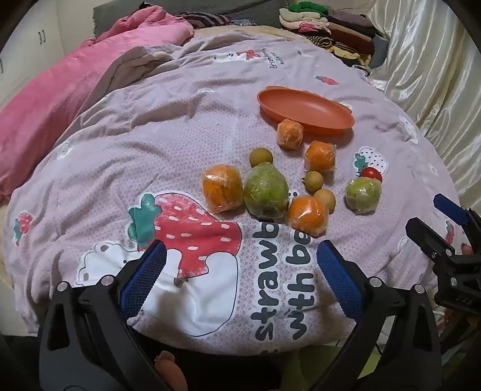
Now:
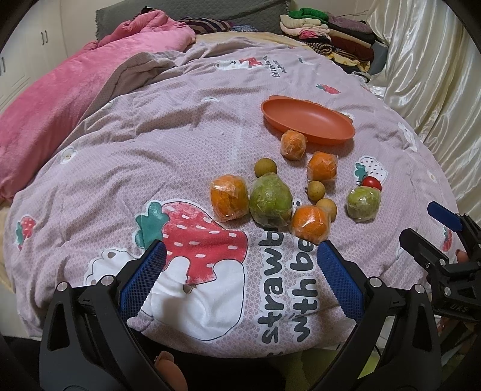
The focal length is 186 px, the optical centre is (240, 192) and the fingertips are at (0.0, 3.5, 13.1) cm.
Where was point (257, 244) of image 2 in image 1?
[251, 235]
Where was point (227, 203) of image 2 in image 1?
[219, 193]
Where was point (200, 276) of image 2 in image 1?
[192, 269]
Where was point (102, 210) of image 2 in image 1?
[96, 203]
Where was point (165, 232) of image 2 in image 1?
[157, 225]
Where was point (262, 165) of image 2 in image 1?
[258, 155]
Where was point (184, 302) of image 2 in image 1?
[175, 296]
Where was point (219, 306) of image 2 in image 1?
[211, 300]
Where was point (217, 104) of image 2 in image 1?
[212, 95]
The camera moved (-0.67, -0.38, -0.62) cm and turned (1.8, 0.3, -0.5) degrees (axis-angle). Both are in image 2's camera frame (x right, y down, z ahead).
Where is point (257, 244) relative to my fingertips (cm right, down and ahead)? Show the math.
In image 1: (251, 235)
Lens distortion: small
With the camera's turn undone = (251, 235) rotated by (-1.8, -0.3, 0.5) degrees = (250, 241)
Disparity in x = 250 - 257 = -7 px, too small to triangulate
Depth by eye: about 16.2 cm
Right of the camera = (x - centre x) * depth / focal length = (257 - 240) * 16.2 / 186 = 1.5 cm
Down from the camera = (y - centre y) * depth / focal length = (244 - 192) * 16.2 / 186 = 4.5 cm
From the fingertips = (right, down, depth) - fingertips = (1.5, 4.5, 16.2) - (0.0, 3.5, 13.1) = (1.5, 1.0, 3.1) cm
Would the fingertips close on that exact spot? no
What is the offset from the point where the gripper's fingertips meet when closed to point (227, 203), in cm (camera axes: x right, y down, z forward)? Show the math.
In image 1: (219, 193)
Lens distortion: small
With the camera's turn undone = (219, 193) rotated by (-1.8, -0.3, 0.5) degrees = (218, 199)
Disparity in x = 218 - 227 = -9 px, too small to triangulate
Depth by eye: about 16.4 cm
Right of the camera = (x - centre x) * depth / focal length = (227 - 240) * 16.4 / 186 = -1.1 cm
Down from the camera = (y - centre y) * depth / focal length = (203 - 192) * 16.4 / 186 = 1.0 cm
From the fingertips = (right, down, depth) - fingertips = (-1.1, 1.0, 16.4) - (0.0, 3.5, 13.1) = (-1.1, -2.5, 3.3) cm
Would the fingertips close on that exact spot? no
